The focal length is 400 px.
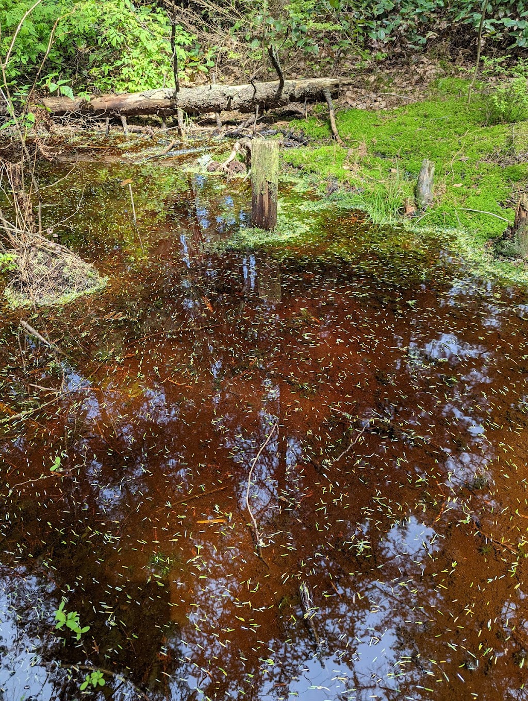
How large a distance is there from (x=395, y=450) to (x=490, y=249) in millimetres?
3441

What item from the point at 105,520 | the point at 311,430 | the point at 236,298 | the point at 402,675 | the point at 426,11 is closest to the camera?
the point at 402,675

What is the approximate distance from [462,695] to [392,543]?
0.64 meters

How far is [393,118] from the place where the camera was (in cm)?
784

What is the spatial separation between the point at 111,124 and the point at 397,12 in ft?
24.5

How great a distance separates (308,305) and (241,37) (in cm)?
1071

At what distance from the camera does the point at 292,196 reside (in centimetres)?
656

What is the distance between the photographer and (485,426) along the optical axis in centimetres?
273

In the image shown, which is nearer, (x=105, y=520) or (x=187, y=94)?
(x=105, y=520)

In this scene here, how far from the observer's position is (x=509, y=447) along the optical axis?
2.57m

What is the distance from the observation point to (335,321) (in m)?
3.78

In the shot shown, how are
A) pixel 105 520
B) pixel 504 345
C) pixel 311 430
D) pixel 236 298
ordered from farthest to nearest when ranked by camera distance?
1. pixel 236 298
2. pixel 504 345
3. pixel 311 430
4. pixel 105 520

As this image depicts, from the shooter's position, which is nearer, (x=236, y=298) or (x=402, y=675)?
(x=402, y=675)

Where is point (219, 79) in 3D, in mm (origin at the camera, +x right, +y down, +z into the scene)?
(-1272, -7820, 11672)

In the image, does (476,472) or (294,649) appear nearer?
(294,649)

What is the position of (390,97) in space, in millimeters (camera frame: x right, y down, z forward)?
(2668, -5341, 8523)

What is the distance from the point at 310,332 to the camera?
365cm

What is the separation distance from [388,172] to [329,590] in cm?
626

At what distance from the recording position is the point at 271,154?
4.82 metres

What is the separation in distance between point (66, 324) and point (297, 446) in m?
2.55

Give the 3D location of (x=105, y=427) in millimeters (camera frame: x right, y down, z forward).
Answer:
(-1095, 534, 2801)

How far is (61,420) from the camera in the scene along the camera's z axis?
2.85 metres

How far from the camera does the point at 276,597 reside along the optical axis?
1.88m
